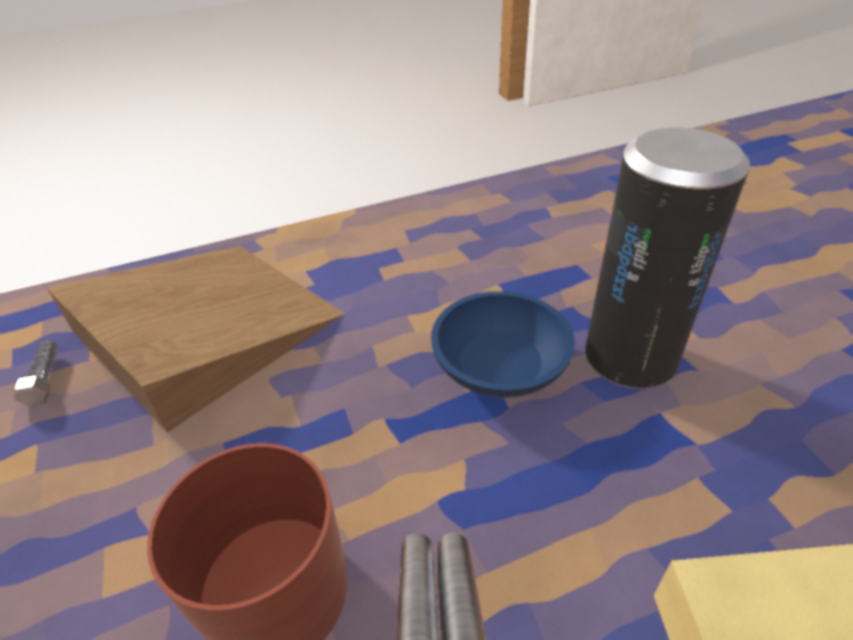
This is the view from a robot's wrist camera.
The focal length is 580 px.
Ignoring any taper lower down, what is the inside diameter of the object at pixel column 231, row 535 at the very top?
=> Approx. 62 millimeters.
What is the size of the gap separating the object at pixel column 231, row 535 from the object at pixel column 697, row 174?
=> Approx. 170 millimeters.
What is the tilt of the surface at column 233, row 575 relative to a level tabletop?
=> Approx. 0°.
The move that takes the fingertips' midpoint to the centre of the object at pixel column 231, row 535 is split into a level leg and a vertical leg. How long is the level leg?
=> Approx. 100 millimeters.
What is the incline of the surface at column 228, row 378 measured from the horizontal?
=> Approx. 90°.
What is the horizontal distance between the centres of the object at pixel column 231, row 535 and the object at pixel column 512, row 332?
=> Approx. 170 millimeters.
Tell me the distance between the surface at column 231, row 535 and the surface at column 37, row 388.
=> Approx. 162 millimeters.
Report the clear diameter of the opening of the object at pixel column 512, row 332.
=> Approx. 73 millimeters.
